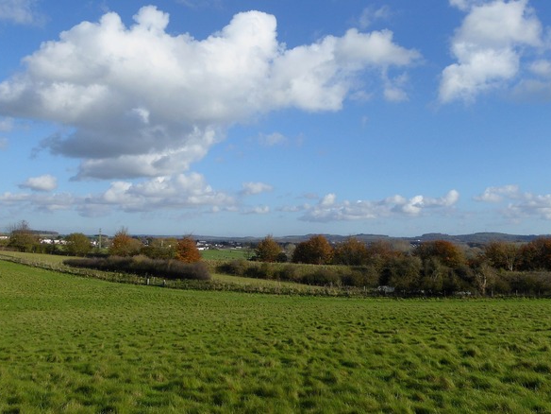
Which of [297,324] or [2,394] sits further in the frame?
[297,324]

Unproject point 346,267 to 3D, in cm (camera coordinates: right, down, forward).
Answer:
(1331, 1124, 7794)

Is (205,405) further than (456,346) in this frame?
No

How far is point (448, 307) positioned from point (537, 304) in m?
6.21

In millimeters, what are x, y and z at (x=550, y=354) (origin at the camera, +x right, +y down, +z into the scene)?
(6713, 3611, 10140)

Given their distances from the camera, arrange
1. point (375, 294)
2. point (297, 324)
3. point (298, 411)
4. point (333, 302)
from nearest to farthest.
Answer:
point (298, 411) → point (297, 324) → point (333, 302) → point (375, 294)

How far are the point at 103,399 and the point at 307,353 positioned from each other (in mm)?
5583

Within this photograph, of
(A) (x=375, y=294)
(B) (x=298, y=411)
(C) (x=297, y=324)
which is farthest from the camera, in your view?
(A) (x=375, y=294)

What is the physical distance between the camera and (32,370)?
34.2 ft

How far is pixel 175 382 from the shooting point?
879 centimetres

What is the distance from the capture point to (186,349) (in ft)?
43.6

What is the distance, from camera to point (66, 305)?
33147 millimetres

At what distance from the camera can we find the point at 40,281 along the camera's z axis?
167 feet

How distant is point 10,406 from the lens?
7294 millimetres

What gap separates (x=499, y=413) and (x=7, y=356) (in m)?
13.2

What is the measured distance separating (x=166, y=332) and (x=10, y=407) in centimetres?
1062

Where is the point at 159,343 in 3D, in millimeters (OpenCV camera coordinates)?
(-4052, 4793, 14698)

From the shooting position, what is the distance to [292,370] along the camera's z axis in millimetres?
9541

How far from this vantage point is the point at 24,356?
12660mm

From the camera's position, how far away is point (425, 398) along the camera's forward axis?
23.7 ft

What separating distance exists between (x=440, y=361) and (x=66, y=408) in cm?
800

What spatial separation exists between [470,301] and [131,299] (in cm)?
3076

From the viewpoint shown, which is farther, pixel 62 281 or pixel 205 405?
pixel 62 281
